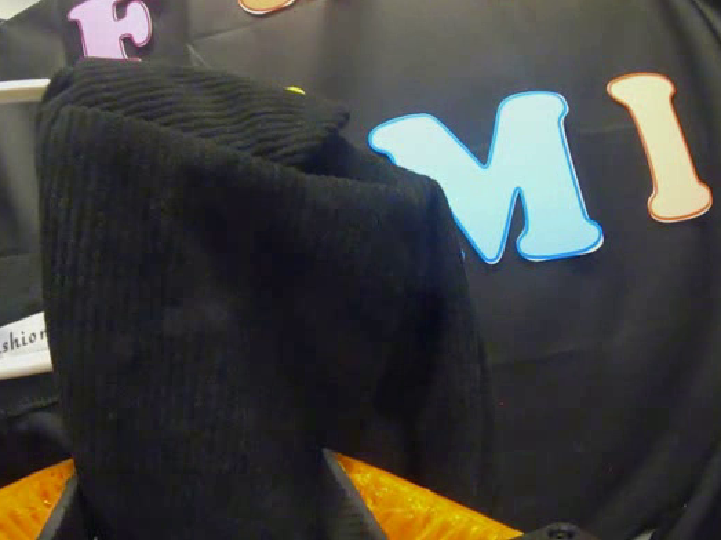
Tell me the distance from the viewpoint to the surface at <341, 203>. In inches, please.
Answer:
5 in
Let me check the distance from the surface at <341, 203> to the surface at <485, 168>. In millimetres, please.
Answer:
619 mm
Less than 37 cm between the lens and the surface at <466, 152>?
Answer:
no
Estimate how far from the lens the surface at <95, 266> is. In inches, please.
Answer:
3 in
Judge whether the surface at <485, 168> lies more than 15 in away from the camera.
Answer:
yes
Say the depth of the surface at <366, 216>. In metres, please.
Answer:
0.12 m
